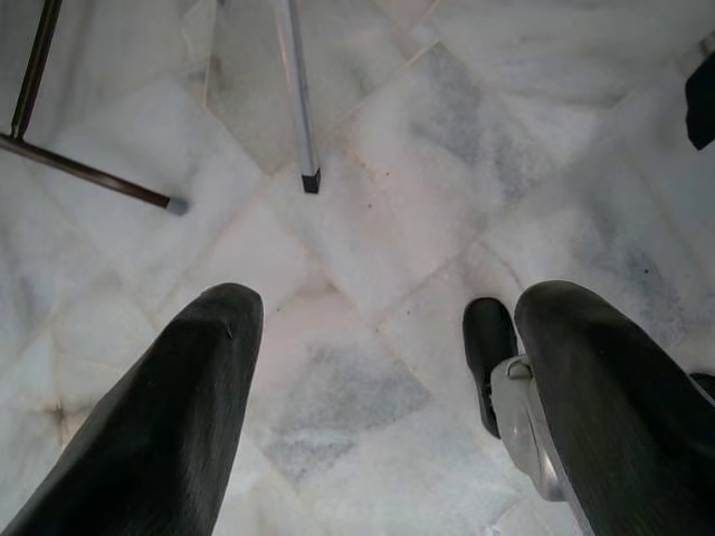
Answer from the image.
Prompt: What's the length of the vector from the spot at (449, 252) to the marble floor located at (369, 201) in millimeters?
Response: Roughly 140 mm

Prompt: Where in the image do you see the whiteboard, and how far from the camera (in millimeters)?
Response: I can't tell, because I don't see any whiteboard.

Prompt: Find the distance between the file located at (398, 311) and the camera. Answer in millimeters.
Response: I'd need a view that shows the file, and this one doesn't.

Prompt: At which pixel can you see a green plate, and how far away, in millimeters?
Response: I don't see any green plate in this image.

